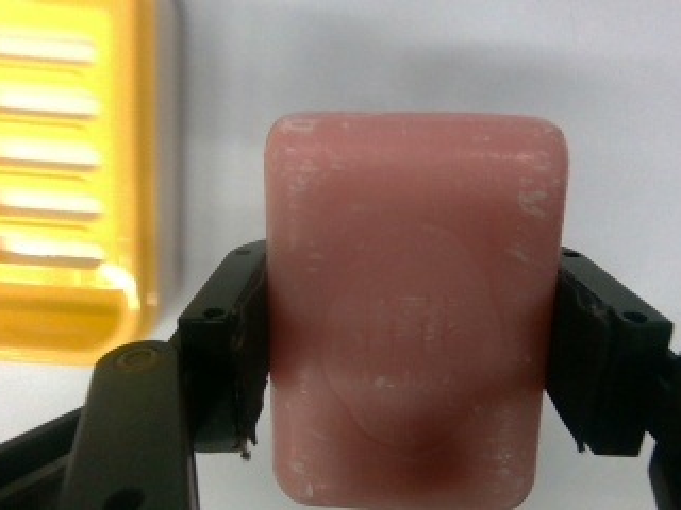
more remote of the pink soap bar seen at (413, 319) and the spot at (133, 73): spot at (133, 73)
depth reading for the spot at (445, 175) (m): 0.067
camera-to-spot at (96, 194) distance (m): 0.163
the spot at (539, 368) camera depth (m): 0.075
